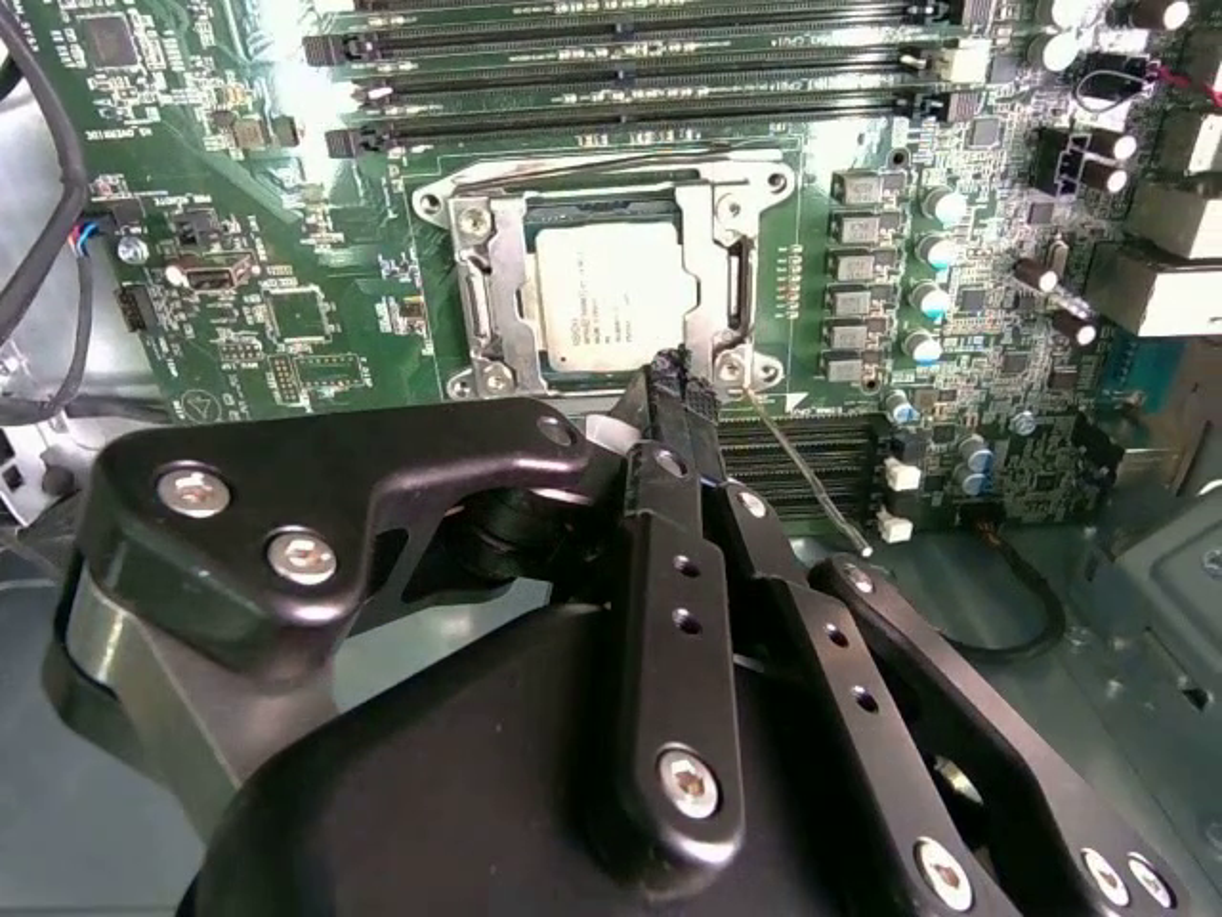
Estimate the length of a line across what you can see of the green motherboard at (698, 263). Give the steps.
True size ≈ 27.9 cm
Opposite edges: (115, 263), (1091, 263)
Size in pixels = 1091 - 115 = 976 px
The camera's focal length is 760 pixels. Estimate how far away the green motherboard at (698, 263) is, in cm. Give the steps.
Distance = focal length * true size / size in pixels = 760 * 27.9 / 976 = 21.7 cm
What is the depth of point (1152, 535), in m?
0.201
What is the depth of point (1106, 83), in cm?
18.1
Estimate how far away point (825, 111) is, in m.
0.192
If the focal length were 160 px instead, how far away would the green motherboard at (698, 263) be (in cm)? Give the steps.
Distance = focal length * true size / size in pixels = 160 * 27.9 / 976 = 4.6 cm
